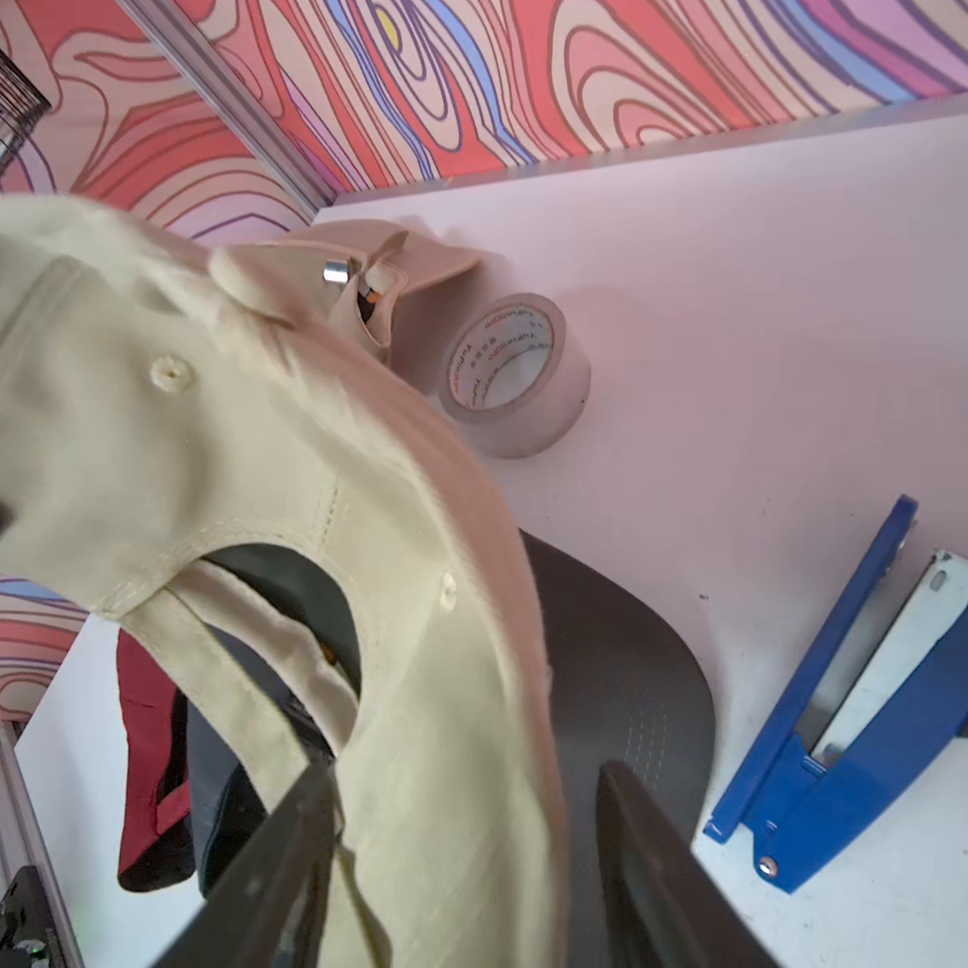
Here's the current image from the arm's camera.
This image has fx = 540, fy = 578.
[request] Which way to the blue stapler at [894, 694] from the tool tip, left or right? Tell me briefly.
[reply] Pretty sure it's right.
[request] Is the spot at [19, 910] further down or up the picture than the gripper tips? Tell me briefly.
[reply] The spot at [19, 910] is further down in the picture.
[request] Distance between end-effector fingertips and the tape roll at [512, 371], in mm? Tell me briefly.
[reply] Estimated at 354 millimetres.
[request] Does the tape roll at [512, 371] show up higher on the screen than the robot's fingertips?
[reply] Yes.
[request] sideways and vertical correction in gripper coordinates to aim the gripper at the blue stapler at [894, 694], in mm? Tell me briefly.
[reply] Shift 161 millimetres to the right and 71 millimetres down.
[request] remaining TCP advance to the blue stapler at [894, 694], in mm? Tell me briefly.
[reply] 90 millimetres from the fingertips.
